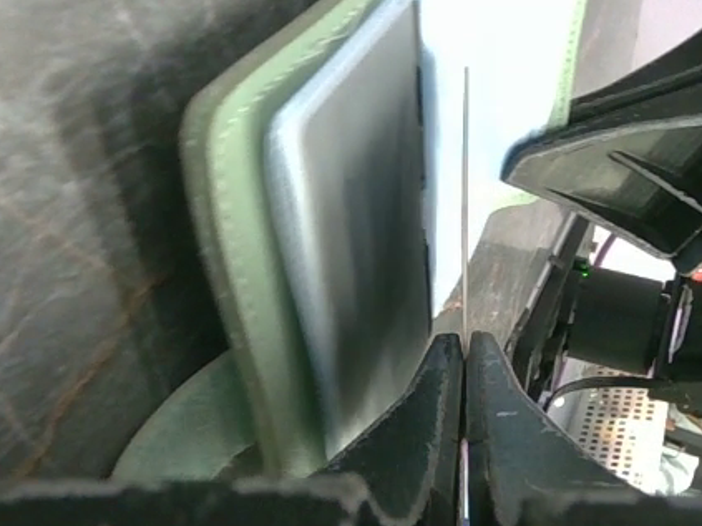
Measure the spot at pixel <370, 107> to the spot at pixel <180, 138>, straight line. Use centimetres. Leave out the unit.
3.5
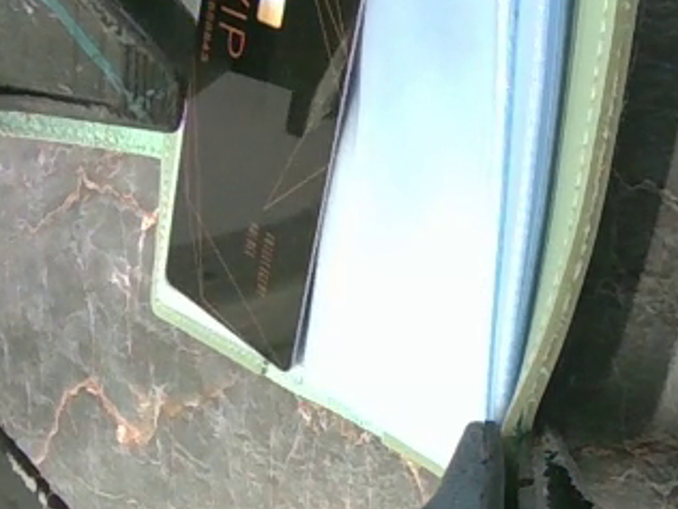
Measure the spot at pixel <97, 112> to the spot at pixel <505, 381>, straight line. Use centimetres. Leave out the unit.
10.6
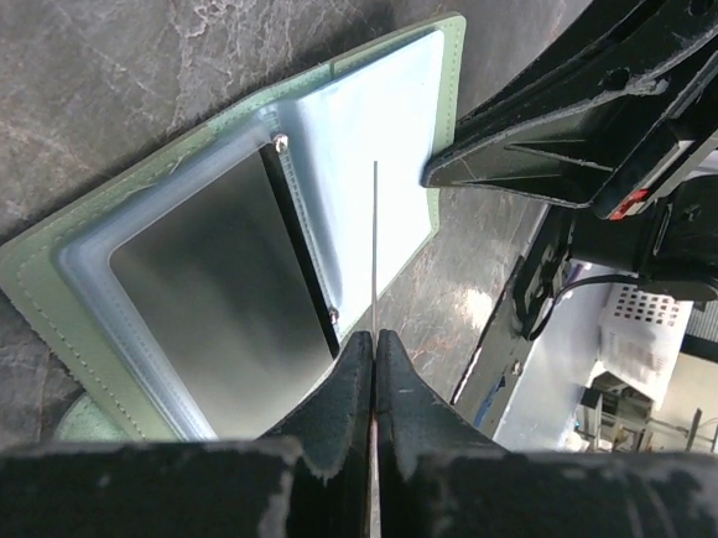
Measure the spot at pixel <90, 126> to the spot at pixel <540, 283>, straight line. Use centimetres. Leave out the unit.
35.9
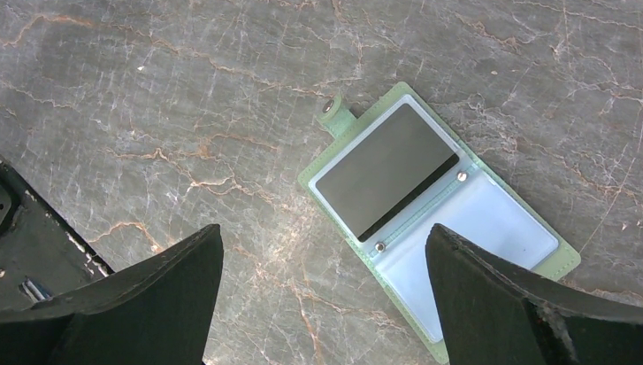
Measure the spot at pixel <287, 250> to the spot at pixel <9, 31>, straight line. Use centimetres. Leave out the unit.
39.1
